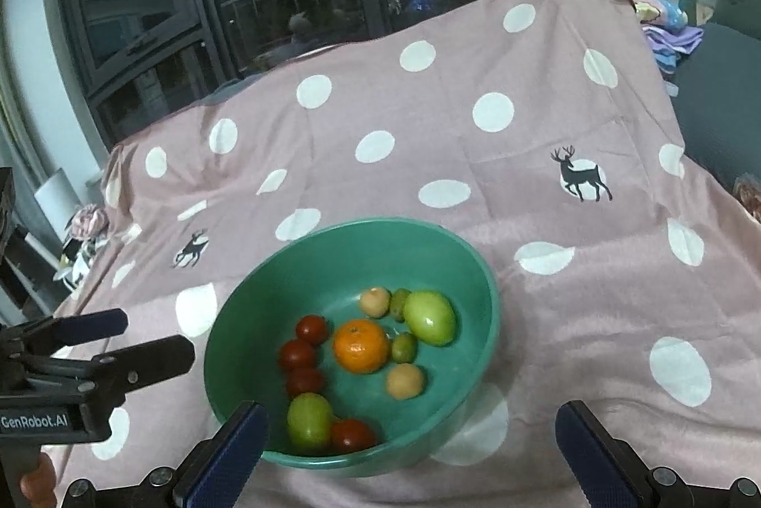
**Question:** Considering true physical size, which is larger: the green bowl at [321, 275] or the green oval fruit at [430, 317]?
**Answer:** The green bowl.

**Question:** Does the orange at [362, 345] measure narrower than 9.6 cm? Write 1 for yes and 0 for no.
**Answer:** 1

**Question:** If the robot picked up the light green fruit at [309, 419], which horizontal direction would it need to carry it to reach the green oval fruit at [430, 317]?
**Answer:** Right.

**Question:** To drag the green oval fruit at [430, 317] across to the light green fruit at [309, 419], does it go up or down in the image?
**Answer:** Down.

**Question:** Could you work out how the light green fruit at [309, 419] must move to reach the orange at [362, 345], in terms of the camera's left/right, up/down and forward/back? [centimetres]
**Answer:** Right: 3.2 cm / up: 4.7 cm / forward: 3.4 cm.

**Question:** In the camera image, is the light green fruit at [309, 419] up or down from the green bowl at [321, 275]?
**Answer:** Down.

